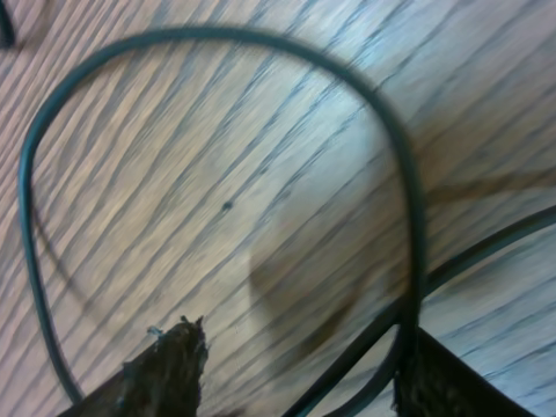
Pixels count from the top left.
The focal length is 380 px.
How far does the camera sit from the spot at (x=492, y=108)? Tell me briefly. Roughly 9.1 centimetres from the viewpoint.
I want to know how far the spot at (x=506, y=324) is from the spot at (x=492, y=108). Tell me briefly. Close to 6.0 centimetres.
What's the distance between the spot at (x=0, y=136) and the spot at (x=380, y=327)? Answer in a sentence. The distance is about 16.3 centimetres.
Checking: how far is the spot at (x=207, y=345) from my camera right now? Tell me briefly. Close to 14.2 centimetres.
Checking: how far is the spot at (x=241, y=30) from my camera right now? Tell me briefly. 11.2 centimetres or so.
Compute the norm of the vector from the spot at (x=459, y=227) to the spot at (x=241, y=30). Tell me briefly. Roughly 8.5 centimetres in a straight line.
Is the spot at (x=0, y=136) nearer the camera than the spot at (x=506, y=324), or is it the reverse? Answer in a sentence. That's the spot at (x=506, y=324).
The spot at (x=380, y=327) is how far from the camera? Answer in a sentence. The camera is 11.5 centimetres from the spot at (x=380, y=327).
